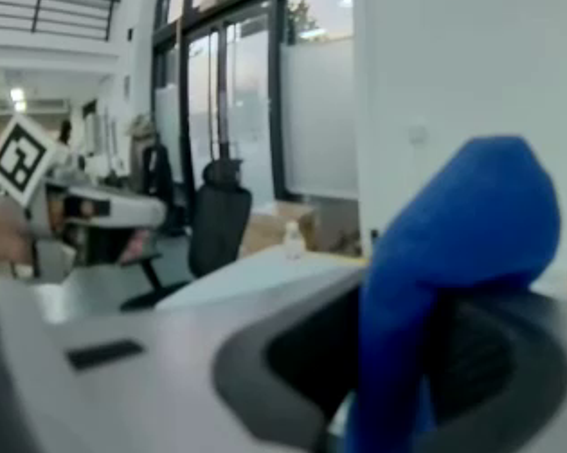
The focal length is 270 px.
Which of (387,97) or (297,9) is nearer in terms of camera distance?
(387,97)

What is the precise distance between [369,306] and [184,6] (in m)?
4.297

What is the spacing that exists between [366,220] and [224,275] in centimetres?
89.7

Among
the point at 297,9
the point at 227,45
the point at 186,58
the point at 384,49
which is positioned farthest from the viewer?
the point at 186,58

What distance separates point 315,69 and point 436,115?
1.212 meters

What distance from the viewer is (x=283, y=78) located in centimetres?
221.0

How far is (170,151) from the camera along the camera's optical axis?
3.913m

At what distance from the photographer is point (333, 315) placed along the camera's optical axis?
9.0 cm

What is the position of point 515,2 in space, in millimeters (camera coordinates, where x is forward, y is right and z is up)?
(639, 1022, 1017)

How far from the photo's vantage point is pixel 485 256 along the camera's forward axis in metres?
0.063

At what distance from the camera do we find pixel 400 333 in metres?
0.090

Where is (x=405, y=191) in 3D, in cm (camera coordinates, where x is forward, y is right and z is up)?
(140.3, 66.4, 17.2)

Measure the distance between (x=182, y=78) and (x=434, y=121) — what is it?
3263mm

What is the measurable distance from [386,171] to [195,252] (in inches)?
46.35

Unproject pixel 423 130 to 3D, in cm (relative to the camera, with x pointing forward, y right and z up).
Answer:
(121.5, 71.2, 48.2)

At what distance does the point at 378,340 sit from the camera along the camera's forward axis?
9.5 centimetres

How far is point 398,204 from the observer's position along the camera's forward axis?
146.0 centimetres

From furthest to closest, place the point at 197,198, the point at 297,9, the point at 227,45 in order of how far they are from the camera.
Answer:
the point at 227,45, the point at 297,9, the point at 197,198

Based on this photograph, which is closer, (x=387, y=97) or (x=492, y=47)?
(x=492, y=47)

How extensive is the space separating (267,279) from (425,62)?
1.277 m

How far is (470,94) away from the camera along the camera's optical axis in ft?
3.204

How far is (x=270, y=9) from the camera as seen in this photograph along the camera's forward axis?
2007mm

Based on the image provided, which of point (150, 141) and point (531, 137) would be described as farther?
point (150, 141)
